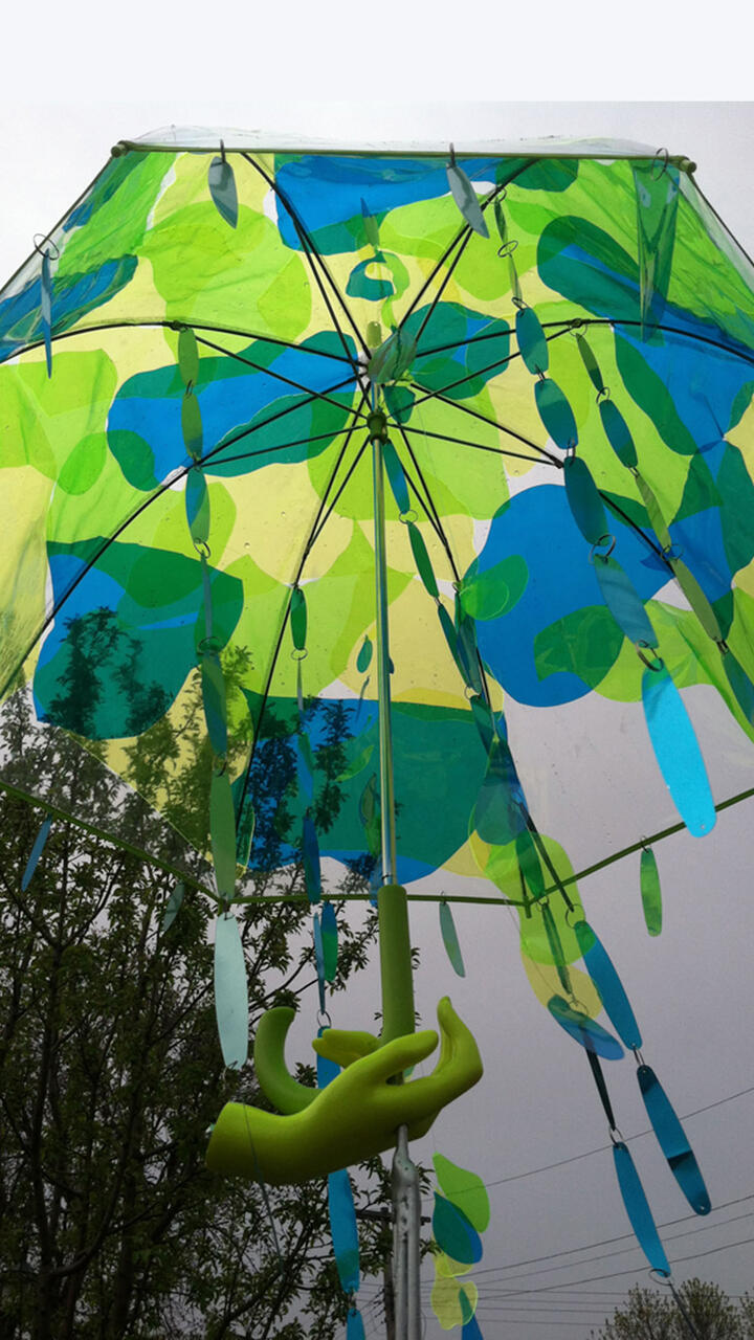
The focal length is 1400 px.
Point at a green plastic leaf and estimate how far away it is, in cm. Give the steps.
Position in the image: (230, 991)
Endpoints: (224, 913), (235, 1068)
Span in the image = sqrt((235 - 224)^2 + (1068 - 913)^2) = 155 px
Actual span ≈ 10.7 cm
Distance from the camera = focal length * actual span / span in the image = 1400 * 10.7 / 155 = 96.6 cm
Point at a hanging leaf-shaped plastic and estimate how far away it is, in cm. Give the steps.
Position in the image: (678, 751)
Endpoints: (650, 670), (703, 835)
Span in the image = sqrt((703 - 650)^2 + (835 - 670)^2) = 173 px
Actual span ≈ 11.8 cm
Distance from the camera = focal length * actual span / span in the image = 1400 * 11.8 / 173 = 95.5 cm
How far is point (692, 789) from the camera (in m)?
0.94
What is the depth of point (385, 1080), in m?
0.96
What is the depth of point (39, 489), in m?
1.31
